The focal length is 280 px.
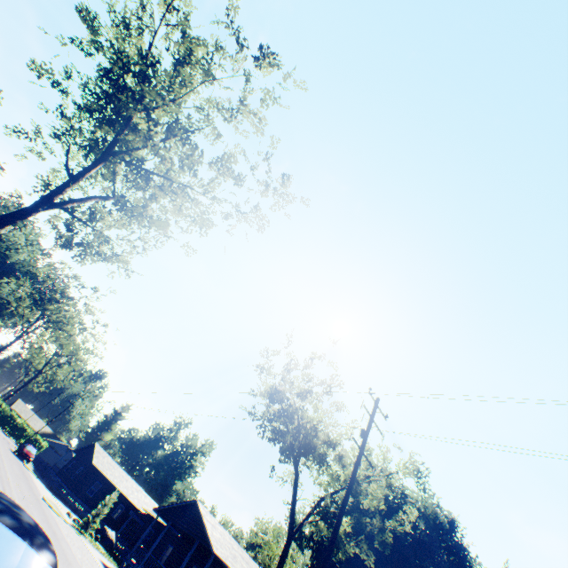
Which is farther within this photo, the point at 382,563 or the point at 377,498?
the point at 382,563

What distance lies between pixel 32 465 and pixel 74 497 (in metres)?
10.1

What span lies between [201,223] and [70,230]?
9285 mm

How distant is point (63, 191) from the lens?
49.9 ft

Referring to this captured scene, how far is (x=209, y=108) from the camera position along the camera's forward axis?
49.1 ft

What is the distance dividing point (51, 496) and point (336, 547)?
1167 inches

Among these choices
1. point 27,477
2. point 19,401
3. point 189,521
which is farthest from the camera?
point 19,401

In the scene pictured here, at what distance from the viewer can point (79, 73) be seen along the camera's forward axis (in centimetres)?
1833

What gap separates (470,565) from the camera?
34.9 meters

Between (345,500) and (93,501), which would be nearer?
(345,500)

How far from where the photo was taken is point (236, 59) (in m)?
15.3

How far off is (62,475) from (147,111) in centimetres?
5304

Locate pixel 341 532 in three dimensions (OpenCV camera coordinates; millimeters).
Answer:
(4009, 17435, 19891)

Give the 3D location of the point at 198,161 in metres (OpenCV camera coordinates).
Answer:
(-5.23, -7.46, 17.36)

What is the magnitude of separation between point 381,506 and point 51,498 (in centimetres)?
3174

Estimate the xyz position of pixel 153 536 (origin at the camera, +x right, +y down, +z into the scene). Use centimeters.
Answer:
(-1505, 2903, 3266)

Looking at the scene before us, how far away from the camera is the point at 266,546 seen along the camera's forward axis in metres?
71.2

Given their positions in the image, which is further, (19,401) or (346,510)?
(19,401)

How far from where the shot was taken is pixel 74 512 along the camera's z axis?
35250 millimetres

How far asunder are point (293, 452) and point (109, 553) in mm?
24256

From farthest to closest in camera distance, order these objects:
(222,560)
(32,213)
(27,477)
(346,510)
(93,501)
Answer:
(93,501) → (346,510) → (27,477) → (222,560) → (32,213)

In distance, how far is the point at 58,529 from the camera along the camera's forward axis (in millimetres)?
18375

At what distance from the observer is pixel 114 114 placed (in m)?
16.9
